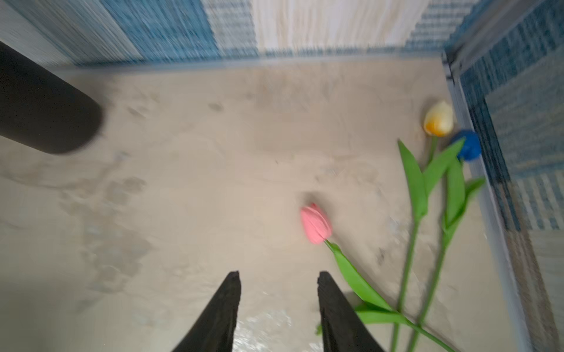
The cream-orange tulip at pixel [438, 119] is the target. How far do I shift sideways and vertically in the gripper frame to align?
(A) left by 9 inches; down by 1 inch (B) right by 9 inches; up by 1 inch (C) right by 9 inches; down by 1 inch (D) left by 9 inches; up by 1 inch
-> B
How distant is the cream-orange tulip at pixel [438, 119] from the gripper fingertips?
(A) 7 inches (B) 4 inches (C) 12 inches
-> C
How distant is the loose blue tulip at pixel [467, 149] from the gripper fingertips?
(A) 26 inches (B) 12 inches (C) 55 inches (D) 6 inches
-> B
